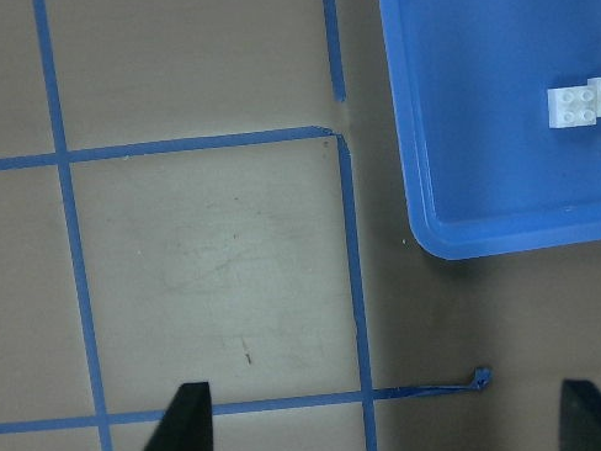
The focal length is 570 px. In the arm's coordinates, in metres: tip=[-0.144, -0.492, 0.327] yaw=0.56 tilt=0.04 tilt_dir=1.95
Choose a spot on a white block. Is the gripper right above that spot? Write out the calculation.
White block: pixel (572, 105)
Spot straight below the gripper: (359, 220)
Error right in the image ≈ 0.173 m
Error up in the image ≈ 0.095 m
Image right, in the arm's axes = (cos(yaw), sin(yaw)) = (cos(0.56), sin(0.56)) = (0.847, 0.531)
Image up, in the arm's axes = (-sin(yaw), cos(yaw)) = (-0.531, 0.847)
Move = error right × image right + error up × image up = 0.173 × (0.847, 0.531) + 0.095 × (-0.531, 0.847) = (0.096, 0.172) m
New position = tip + move = (-0.144, -0.492) + (0.096, 0.172) = (-0.048, -0.320) m
Distance to move = √(0.096² + 0.172²) = 0.197 m
Lined up (within 0.02 m)? 0.197 ≥ 0.02, so no
